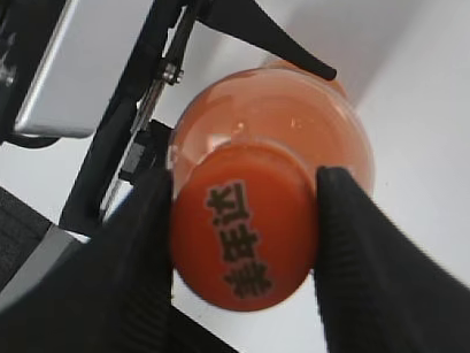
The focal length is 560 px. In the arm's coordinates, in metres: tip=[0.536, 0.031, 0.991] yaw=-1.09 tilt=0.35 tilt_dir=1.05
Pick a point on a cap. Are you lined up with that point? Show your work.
Cap: pixel (244, 242)
Spot straight below the gripper: (246, 212)
Offset right in the picture ≈ 0.002 m
Offset up in the picture ≈ 0.000 m
Picture right, in the arm's axes = (cos(yaw), sin(yaw)) = (cos(-1.09), sin(-1.09)) = (0.462, -0.887)
Picture up, in the arm's axes = (-sin(yaw), cos(yaw)) = (0.887, 0.462)
Move = offset right * picture right + offset up * picture up = 0.002 * (0.462, -0.887) + 0.000 * (0.887, 0.462) = (0.001, -0.002) m
Target = tip + move = (0.536, 0.031) + (0.001, -0.002) = (0.537, 0.029) m
Distance to move = sqrt(0.001^2 + (-0.002)^2) = 0.002 m
Lined up (within 0.02 m)? 0.002 < 0.02, so yes
